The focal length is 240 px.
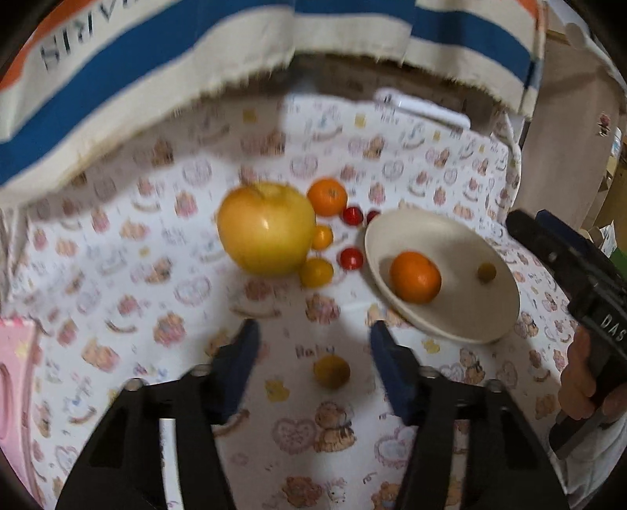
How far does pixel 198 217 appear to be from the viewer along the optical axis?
0.271m

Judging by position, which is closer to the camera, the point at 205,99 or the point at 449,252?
the point at 205,99

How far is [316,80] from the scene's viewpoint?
229 millimetres

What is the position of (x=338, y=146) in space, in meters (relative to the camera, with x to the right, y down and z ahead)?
(0.032, -0.144, 0.274)

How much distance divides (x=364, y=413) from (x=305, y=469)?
0.186ft

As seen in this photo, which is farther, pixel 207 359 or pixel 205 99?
pixel 205 99

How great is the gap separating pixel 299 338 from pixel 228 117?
0.231 m

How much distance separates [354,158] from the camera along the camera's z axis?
0.293 meters

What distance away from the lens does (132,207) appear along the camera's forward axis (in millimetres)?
239

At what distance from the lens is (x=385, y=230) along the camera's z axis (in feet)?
0.875

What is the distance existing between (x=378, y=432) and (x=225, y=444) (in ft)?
0.333

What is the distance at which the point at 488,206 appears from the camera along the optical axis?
40.5 cm

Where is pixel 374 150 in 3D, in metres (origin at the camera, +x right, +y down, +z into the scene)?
(0.082, -0.149, 0.289)

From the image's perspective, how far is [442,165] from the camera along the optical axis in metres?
0.332

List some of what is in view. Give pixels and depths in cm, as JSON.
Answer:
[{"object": "small yellow-orange fruit", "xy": [331, 372], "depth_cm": 14.6}, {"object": "small yellow fruit", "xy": [486, 272], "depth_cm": 23.1}, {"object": "big yellow apple", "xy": [267, 228], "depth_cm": 18.0}, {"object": "cream plate", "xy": [466, 235], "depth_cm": 27.5}]

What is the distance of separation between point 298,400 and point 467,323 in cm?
17.3

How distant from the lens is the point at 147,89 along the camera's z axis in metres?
0.126

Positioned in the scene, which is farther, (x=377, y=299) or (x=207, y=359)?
(x=377, y=299)
